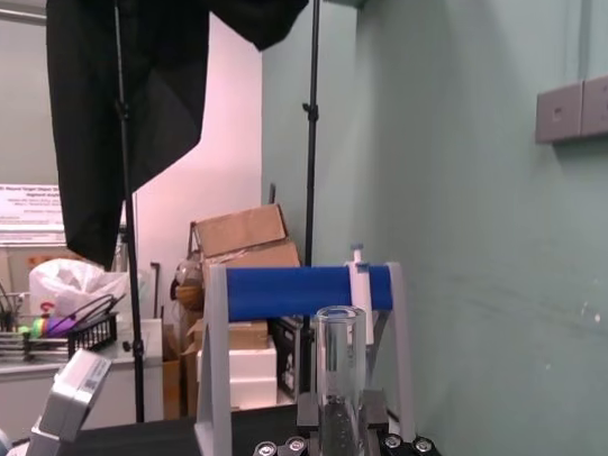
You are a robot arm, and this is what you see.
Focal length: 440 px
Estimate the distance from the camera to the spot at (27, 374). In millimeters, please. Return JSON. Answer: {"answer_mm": 1096}
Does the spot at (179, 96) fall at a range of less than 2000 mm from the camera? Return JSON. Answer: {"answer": true}
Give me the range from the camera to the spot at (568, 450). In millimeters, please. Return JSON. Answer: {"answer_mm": 738}
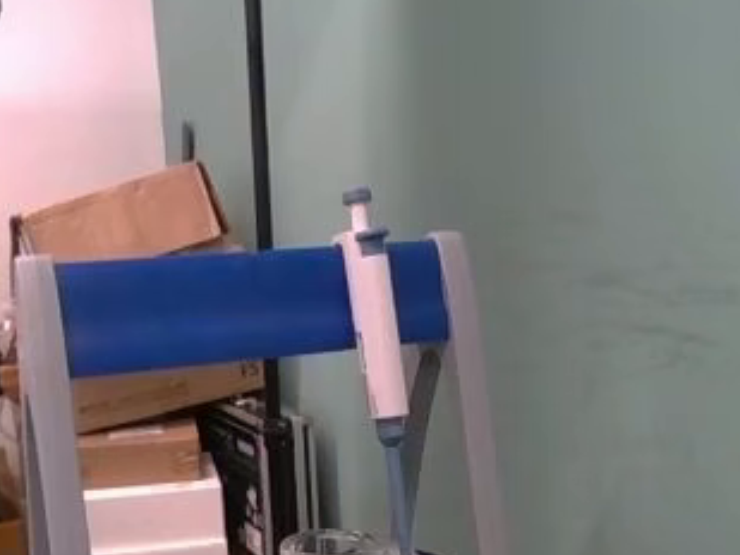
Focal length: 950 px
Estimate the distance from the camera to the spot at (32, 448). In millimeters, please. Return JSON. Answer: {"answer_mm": 533}
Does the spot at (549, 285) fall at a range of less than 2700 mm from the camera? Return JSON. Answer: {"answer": true}
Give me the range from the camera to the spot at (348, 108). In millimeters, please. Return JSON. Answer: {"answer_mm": 1547}
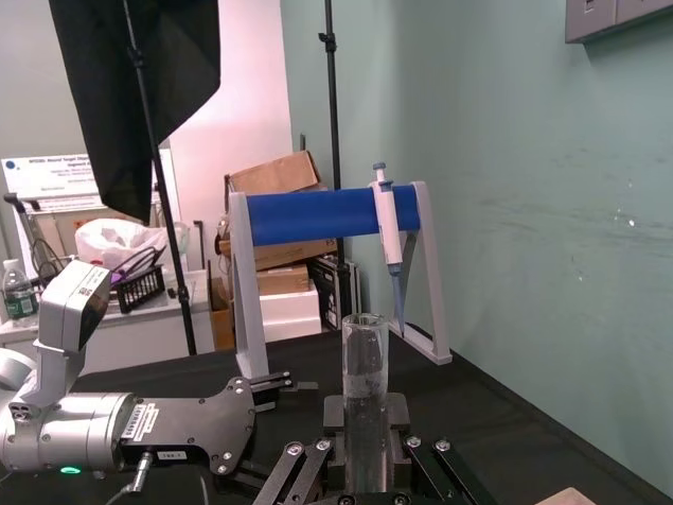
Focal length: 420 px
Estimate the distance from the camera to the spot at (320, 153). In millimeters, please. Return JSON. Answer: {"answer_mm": 2165}
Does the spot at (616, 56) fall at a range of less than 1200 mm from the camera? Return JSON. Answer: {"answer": true}
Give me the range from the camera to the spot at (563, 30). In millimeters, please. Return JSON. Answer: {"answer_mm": 730}
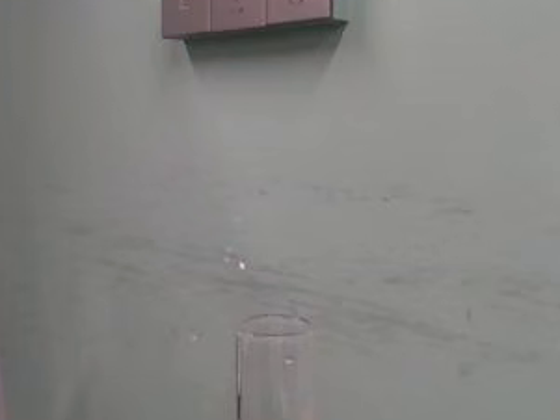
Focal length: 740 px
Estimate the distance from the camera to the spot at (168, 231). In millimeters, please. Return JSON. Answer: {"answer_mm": 1022}
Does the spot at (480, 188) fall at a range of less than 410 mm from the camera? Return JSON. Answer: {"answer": false}
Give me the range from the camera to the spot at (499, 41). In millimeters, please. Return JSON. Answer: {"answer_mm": 720}
